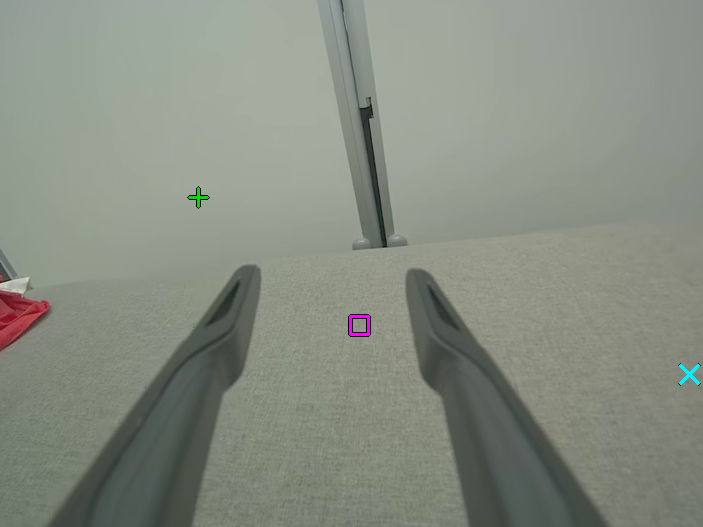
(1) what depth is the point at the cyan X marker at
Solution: 8.4 inches
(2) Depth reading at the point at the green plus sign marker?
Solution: 29.1 inches
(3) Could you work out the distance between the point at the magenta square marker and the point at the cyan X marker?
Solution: 8.2 inches
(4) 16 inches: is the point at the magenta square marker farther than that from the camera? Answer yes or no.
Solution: No
